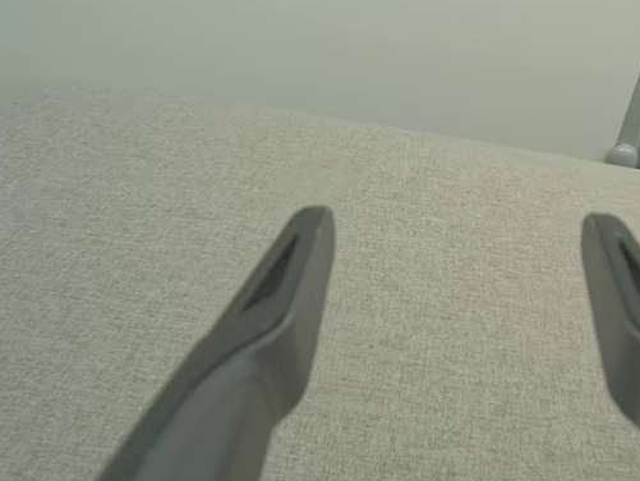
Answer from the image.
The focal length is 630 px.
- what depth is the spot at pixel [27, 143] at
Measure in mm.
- Depth: 378 mm.
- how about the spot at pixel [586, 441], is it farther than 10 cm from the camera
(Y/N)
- Y
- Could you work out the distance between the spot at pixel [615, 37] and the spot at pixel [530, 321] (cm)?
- Straight line: 49.5 cm.
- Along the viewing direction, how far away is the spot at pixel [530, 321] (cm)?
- 26.7 cm from the camera.
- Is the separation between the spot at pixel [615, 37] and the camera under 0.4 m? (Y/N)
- N
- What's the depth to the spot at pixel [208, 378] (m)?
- It's roughly 0.075 m from the lens.
